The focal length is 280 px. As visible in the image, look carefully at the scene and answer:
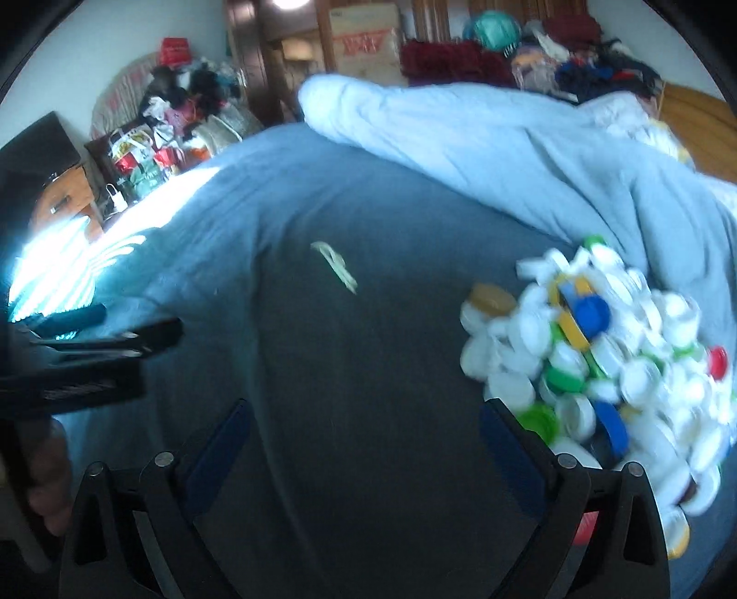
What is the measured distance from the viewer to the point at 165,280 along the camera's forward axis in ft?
0.905

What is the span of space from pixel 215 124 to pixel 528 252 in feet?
6.298

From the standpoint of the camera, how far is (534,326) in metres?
0.145

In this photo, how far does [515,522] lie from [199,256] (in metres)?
0.387

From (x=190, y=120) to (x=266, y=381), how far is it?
1.941 metres

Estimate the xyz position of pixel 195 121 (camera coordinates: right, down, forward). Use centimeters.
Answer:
(-106.6, -124.7, 124.5)

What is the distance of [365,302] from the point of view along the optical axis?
21.8 cm

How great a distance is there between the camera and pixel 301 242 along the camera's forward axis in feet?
0.951

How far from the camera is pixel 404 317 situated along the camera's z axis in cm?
20.5

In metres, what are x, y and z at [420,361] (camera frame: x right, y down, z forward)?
(0.036, 0.028, 0.177)

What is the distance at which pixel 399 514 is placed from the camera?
11.3cm

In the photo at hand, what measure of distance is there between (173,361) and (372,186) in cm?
34.4

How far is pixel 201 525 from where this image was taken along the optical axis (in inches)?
4.23

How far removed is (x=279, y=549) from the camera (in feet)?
0.334

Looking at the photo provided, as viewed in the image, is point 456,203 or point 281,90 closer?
point 456,203

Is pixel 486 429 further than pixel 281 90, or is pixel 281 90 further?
pixel 281 90

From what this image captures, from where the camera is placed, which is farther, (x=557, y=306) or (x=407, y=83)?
(x=407, y=83)

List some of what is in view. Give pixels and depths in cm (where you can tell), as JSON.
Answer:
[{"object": "dark blue bedspread", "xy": [368, 368], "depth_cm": 17.7}, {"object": "wooden dresser", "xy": [64, 202]}]
